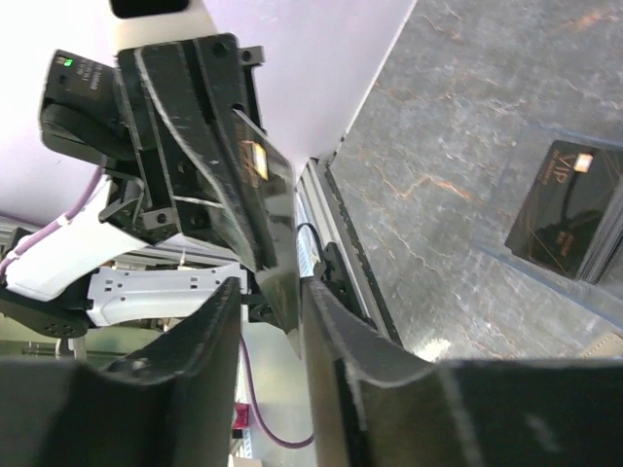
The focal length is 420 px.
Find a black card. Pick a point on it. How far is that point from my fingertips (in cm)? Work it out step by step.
Where the fingertips would meet: at (272, 283), depth: about 14.9 cm
Black card: at (562, 211), depth: about 28.7 cm
Forward = object depth - fingertip depth = 28.7 - 14.9 = 13.8 cm
Right of the fingertips: about 19.9 cm
Down from the fingertips: about -3.3 cm
Straight-line distance = sqrt(forward^2 + right^2 + down^2) = sqrt(13.8^2 + 19.9^2 + (-3.3)^2) = 24.4 cm
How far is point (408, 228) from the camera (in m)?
0.496
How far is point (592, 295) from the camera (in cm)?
29.3
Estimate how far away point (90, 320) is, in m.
0.500
